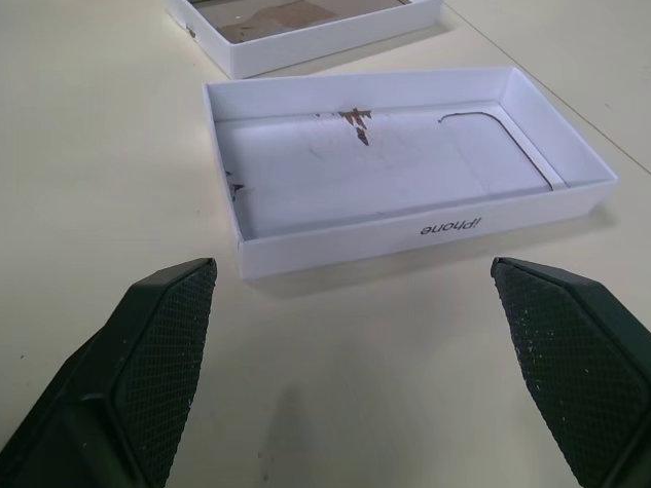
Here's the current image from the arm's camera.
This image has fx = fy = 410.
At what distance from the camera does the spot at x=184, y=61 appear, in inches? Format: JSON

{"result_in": 9.7}

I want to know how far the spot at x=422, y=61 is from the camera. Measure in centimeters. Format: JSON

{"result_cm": 28.8}

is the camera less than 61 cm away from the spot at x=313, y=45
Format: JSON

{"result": true}

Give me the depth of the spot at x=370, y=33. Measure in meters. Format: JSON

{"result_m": 0.281}

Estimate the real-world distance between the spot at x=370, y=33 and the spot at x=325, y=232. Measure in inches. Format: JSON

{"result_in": 7.6}

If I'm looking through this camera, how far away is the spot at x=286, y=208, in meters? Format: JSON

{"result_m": 0.190}

